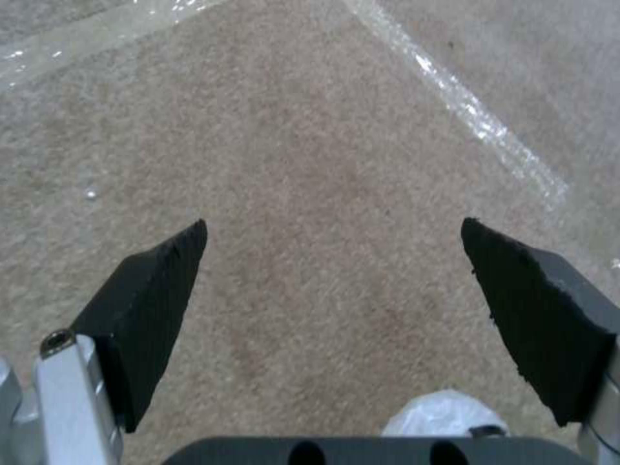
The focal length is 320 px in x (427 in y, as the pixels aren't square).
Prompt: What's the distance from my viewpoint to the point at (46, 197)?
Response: 211 mm

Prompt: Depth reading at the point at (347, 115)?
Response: 294 mm

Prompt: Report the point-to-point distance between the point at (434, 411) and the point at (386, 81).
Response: 242 mm

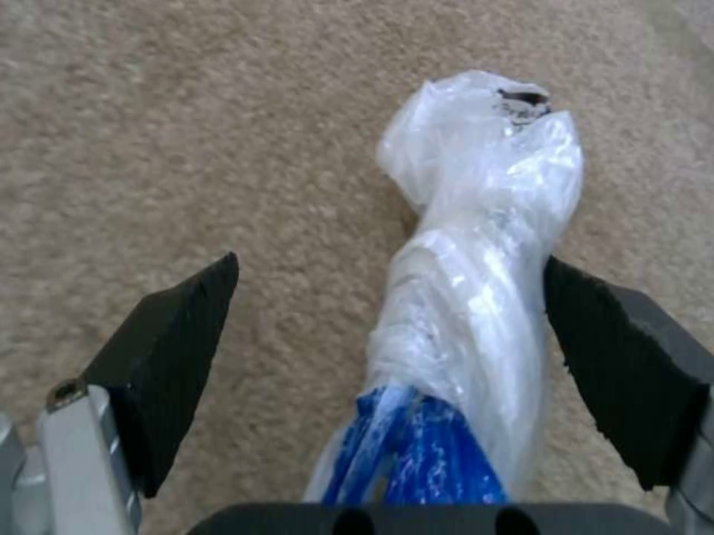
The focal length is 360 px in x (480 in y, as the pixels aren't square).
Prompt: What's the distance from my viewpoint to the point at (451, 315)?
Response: 100 mm

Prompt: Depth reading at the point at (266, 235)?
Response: 124 mm

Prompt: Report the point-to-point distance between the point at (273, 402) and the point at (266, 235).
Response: 42 mm

